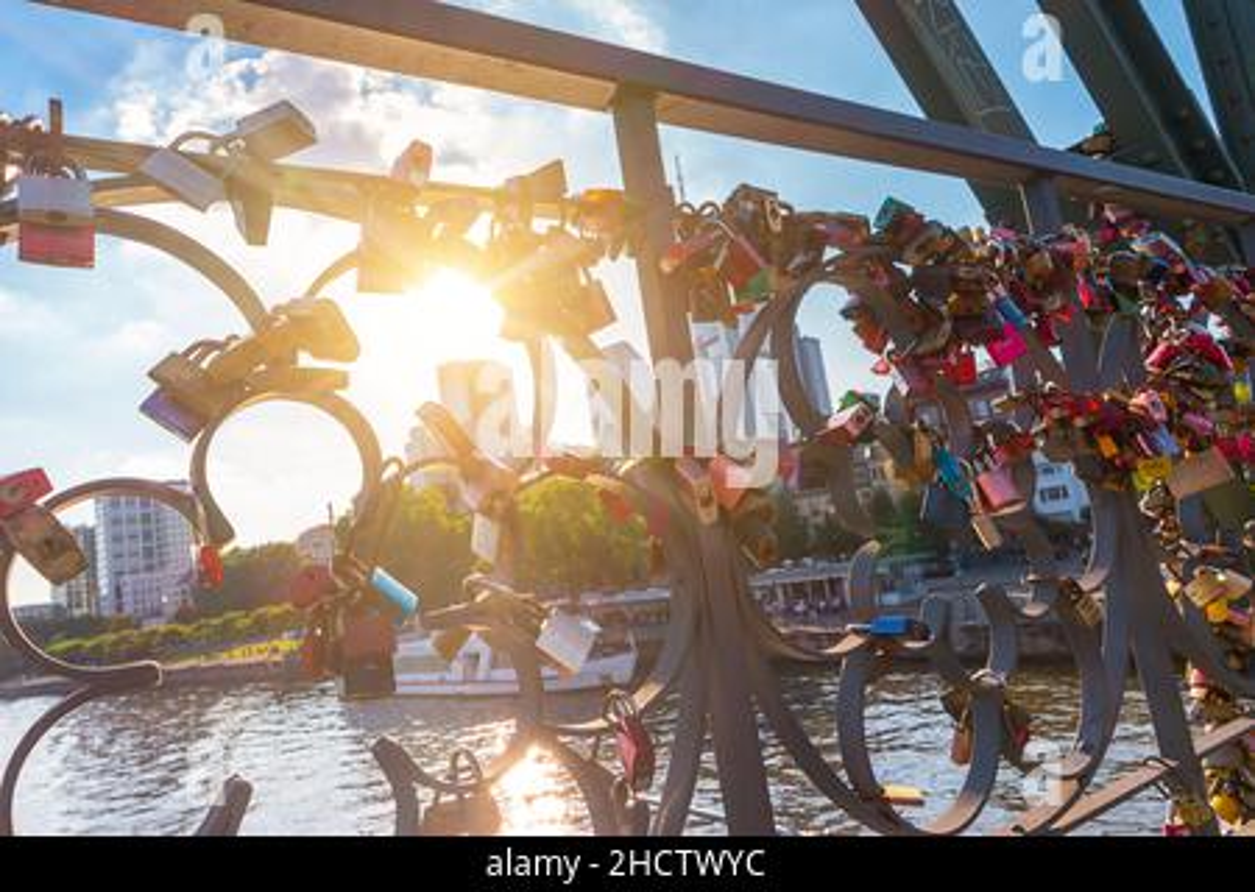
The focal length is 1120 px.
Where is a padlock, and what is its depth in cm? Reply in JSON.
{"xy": [57, 221], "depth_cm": 64.1}
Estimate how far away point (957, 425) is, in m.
0.984
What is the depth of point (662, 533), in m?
0.802
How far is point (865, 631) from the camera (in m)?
0.850
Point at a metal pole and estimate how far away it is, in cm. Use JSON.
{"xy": [709, 539], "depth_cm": 80.9}
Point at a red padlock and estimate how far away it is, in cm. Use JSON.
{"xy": [631, 742], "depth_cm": 74.6}
